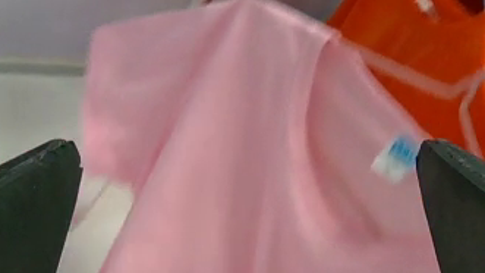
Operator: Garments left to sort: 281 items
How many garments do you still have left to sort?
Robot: You still have 281 items left to sort.
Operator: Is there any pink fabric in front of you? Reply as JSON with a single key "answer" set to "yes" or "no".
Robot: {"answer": "yes"}
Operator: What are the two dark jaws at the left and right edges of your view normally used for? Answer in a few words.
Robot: gripping and holding objects
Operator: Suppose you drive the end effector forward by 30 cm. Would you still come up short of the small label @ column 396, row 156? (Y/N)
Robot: N.
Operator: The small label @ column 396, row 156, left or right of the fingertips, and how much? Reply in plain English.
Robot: The sideways correction needed to align the end effector with the small label @ column 396, row 156 is 9.5 cm right.
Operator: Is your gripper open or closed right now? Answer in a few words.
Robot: open
